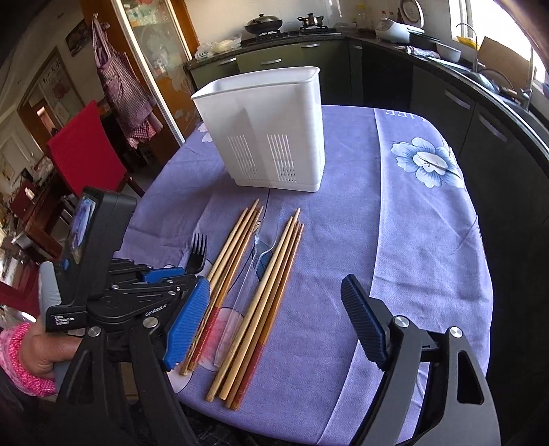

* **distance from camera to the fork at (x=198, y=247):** 27.0 centimetres
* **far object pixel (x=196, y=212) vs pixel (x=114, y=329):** pixel (x=196, y=212)
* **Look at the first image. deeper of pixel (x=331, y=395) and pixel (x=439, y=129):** pixel (x=439, y=129)
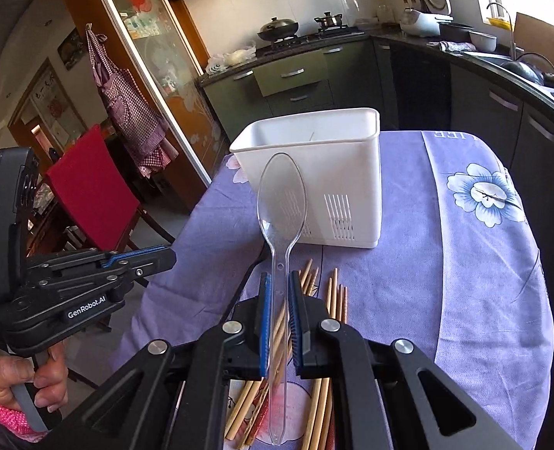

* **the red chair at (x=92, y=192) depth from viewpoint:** 90.6 centimetres
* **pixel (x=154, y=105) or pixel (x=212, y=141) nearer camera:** pixel (x=154, y=105)
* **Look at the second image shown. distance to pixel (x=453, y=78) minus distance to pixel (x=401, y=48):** -27.9 centimetres
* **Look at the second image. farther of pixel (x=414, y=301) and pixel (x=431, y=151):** pixel (x=431, y=151)
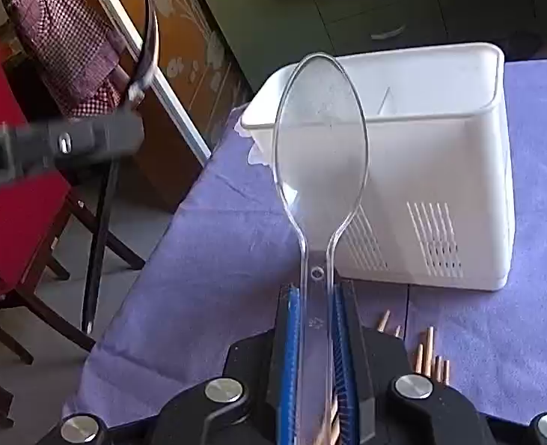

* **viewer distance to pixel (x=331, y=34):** 172.1 centimetres
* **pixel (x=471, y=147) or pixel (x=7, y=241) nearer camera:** pixel (x=471, y=147)
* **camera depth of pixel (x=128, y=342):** 40.4 centimetres
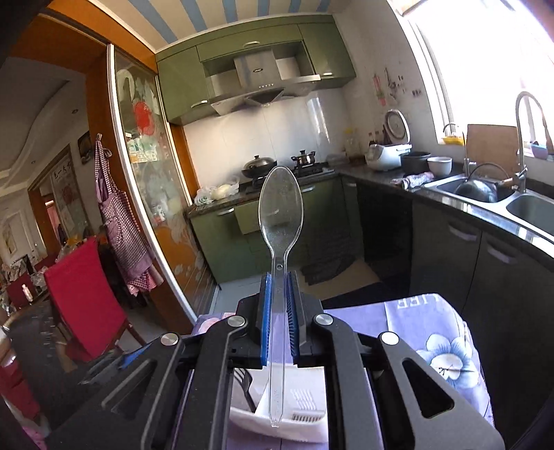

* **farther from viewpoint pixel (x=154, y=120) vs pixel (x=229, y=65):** pixel (x=229, y=65)
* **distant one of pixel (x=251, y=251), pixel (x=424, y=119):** pixel (x=251, y=251)
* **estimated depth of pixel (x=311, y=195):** 163.7 centimetres
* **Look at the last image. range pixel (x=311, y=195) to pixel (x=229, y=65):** 149.8 centimetres
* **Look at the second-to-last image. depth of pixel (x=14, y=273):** 115.8 centimetres
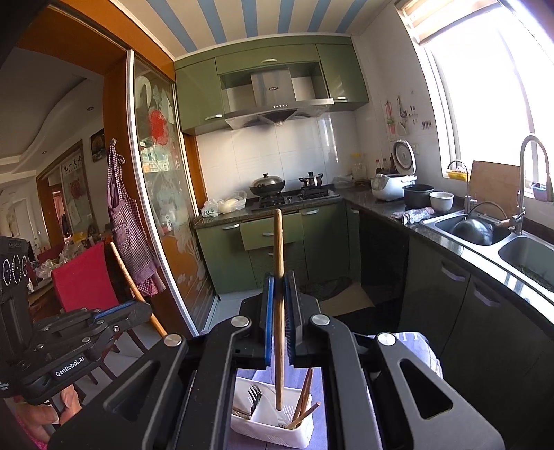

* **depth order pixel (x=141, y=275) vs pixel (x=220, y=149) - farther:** pixel (x=220, y=149)
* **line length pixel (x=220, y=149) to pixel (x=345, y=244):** 153.2 centimetres
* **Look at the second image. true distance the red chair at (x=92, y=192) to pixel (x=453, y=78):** 167.7 centimetres
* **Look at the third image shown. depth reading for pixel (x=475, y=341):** 27.0 centimetres
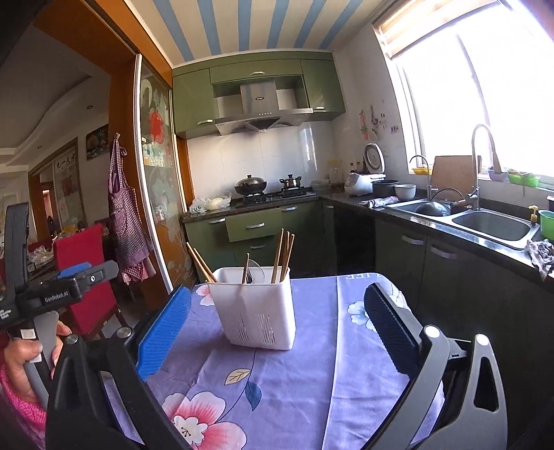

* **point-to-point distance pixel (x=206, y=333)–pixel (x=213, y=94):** 206.7 centimetres
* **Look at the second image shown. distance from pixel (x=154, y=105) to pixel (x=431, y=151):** 122.3 centimetres
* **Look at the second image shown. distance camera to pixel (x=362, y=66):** 132.9 centimetres
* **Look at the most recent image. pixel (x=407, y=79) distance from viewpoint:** 114.0 centimetres
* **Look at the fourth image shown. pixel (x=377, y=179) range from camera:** 108.9 centimetres
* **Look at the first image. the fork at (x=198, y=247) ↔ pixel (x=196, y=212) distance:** 6.7 centimetres
